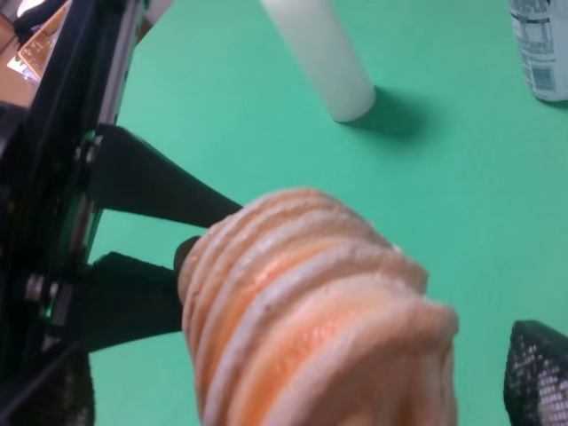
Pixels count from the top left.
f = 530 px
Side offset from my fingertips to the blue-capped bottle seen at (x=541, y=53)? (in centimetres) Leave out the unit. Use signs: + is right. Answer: 18.7
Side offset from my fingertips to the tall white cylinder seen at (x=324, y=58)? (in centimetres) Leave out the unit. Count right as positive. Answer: 3.5
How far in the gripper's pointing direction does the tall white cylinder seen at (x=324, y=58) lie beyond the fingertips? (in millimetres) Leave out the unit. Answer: 390
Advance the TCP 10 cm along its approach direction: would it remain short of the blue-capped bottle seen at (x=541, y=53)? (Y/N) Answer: Y
